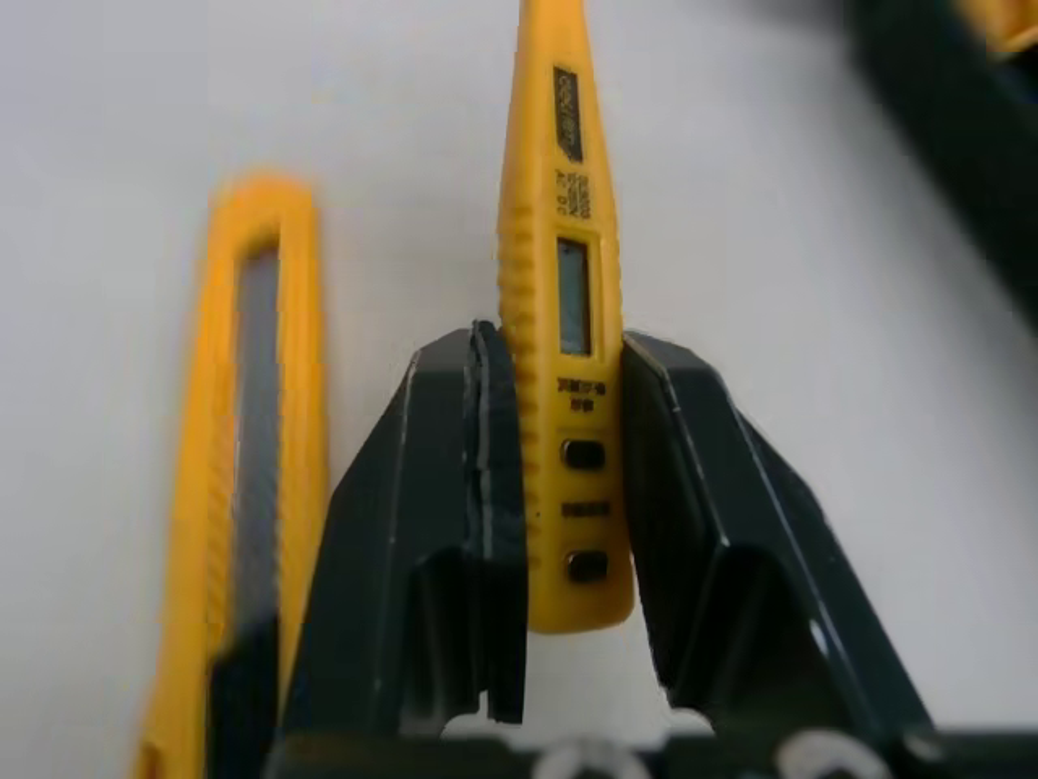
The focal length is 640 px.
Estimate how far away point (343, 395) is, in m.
0.144
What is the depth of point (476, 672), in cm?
6.4
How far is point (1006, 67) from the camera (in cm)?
16.4
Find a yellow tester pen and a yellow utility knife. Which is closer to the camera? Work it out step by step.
Yellow tester pen: pixel (557, 218), depth ≈ 9.3 cm
Yellow utility knife: pixel (265, 437), depth ≈ 13.7 cm
Depths: 9.3 < 13.7
Closer: yellow tester pen
